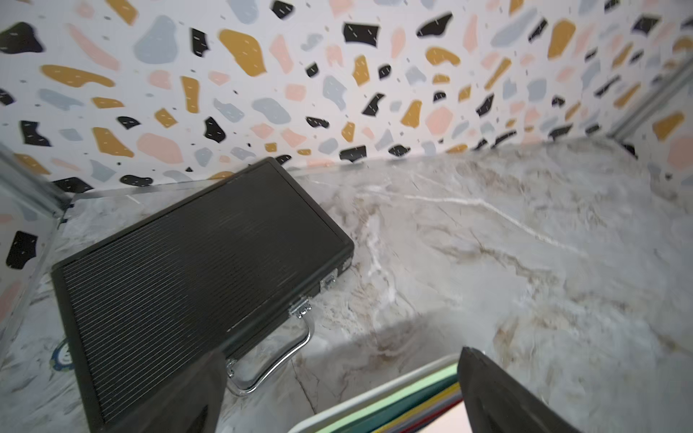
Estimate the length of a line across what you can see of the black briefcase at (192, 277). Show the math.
Physical span ~ 23.9 cm
Edge pixels: (159, 212), (250, 392)
Span in pixels = sqrt((250 - 159)**2 + (392 - 212)**2) = 202 px
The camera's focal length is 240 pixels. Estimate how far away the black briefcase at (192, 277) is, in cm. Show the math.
Distance from the camera = focal length * physical span / span in pixels = 240 * 23.9 / 202 = 28.4 cm
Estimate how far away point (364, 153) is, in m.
0.490
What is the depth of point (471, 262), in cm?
37.0
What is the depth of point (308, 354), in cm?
29.8
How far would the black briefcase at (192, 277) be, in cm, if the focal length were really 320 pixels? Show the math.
Distance from the camera = focal length * physical span / span in pixels = 320 * 23.9 / 202 = 37.9 cm
